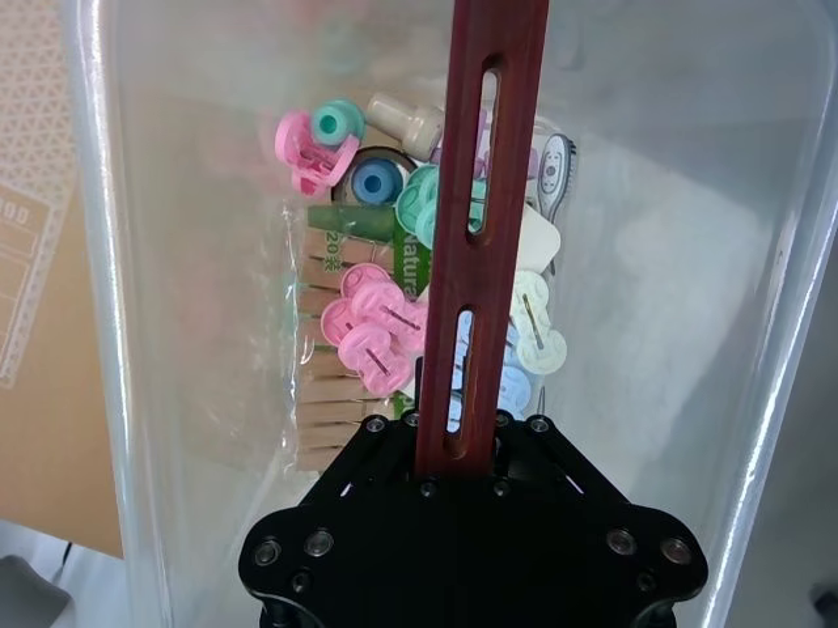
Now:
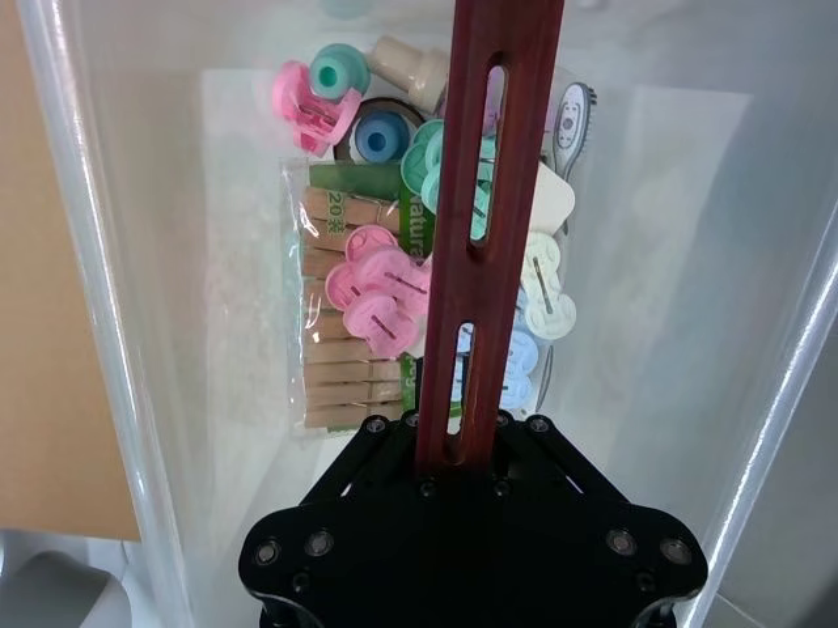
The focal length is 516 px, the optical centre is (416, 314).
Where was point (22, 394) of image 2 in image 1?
[97, 393]
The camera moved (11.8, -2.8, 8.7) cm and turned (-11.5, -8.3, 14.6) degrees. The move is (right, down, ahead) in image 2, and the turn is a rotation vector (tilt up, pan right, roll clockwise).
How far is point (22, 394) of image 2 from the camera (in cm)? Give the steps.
Same point in image 1: (97, 393)
Lens distortion: small
Without the rotation = (97, 393) rotated by (11.5, 8.3, -14.6) degrees = (212, 349)
Parallax in x = 212 - 22 = 190 px
Pixels from centre = 212 - 416 = -204 px
Depth = (focal length × move right - pixels from centre × move ahead) / parallax = (516 × 11.8 - (-204) × 8.7) / 190 = (6088.8 - (-1774.8)) / 190 = 7863.6 / 190 = 41.4 cm
